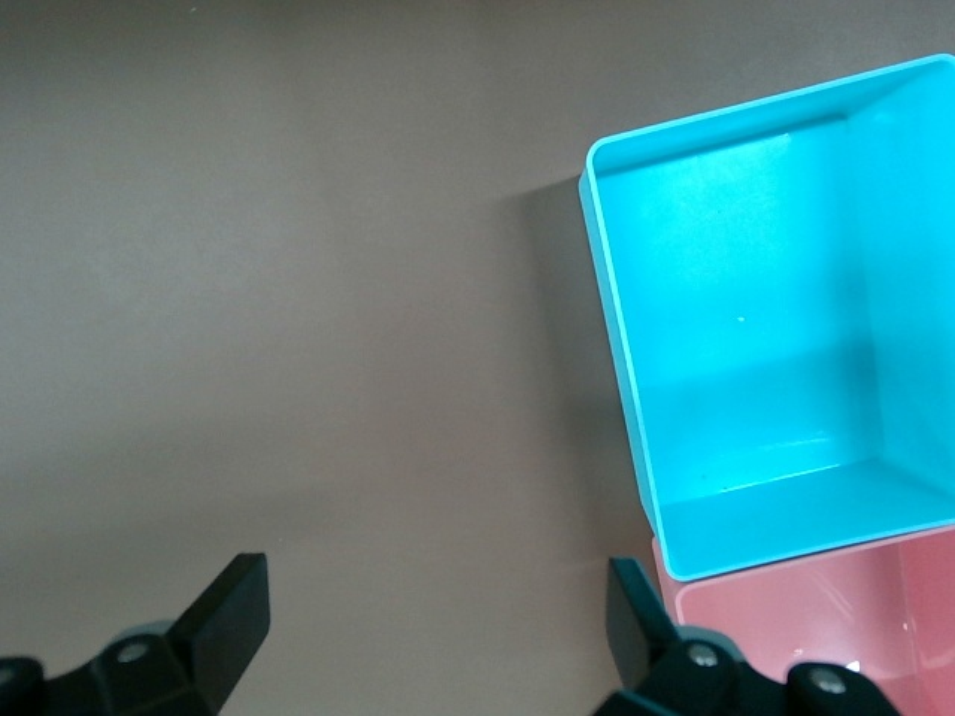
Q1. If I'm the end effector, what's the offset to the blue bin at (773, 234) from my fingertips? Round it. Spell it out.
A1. Right by twenty-six centimetres, then up by thirteen centimetres, then forward by thirty-three centimetres

